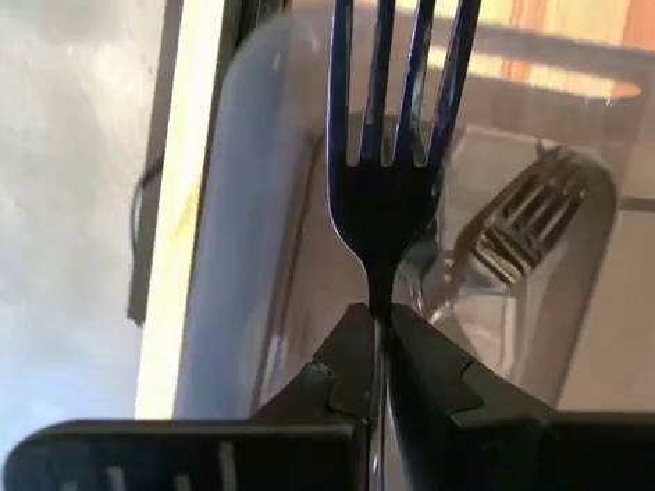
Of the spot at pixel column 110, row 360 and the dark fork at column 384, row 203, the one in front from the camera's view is the dark fork at column 384, row 203.
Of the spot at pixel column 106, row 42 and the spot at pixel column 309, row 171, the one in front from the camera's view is the spot at pixel column 309, row 171.
